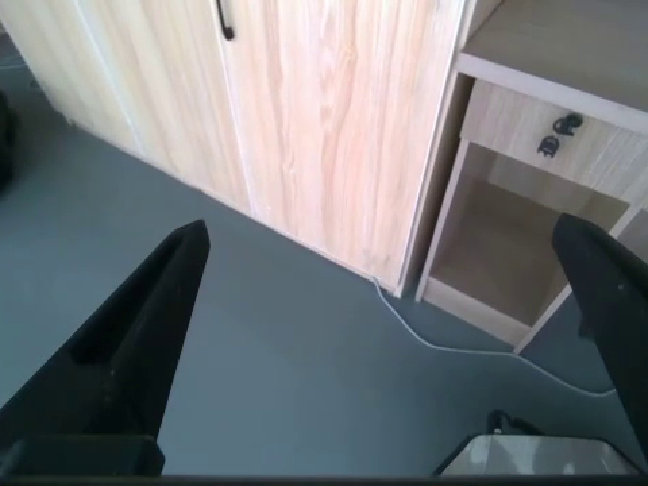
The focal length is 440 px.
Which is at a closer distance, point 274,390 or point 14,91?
point 274,390

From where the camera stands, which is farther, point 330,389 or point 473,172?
point 330,389

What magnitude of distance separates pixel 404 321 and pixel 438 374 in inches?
6.33

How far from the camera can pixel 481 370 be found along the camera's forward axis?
1.087 m

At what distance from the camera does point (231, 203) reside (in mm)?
1276

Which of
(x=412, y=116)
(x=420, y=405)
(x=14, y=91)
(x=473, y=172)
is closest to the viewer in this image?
(x=412, y=116)

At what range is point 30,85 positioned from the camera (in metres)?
1.800

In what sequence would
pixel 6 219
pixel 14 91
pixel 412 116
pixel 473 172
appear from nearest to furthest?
pixel 412 116
pixel 473 172
pixel 6 219
pixel 14 91

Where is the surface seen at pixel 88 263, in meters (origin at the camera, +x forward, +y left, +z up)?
(1.278, 0.675, -0.061)

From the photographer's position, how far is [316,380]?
1074 millimetres

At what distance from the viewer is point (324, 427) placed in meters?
1.005

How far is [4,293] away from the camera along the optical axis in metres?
1.217

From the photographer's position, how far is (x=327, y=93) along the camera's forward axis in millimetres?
798

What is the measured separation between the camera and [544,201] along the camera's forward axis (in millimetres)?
1237

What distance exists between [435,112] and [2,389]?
1148mm

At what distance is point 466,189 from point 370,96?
1.056 feet

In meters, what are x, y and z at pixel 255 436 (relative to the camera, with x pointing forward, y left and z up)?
(0.992, 0.153, -0.438)

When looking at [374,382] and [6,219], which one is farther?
[6,219]

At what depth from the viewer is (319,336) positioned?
1144 millimetres

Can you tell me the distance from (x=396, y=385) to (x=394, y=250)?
33.4 centimetres

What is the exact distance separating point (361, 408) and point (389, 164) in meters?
0.575

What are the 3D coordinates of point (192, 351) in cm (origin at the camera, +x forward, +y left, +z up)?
(111.4, 33.0, -27.4)

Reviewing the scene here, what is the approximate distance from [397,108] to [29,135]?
4.852ft
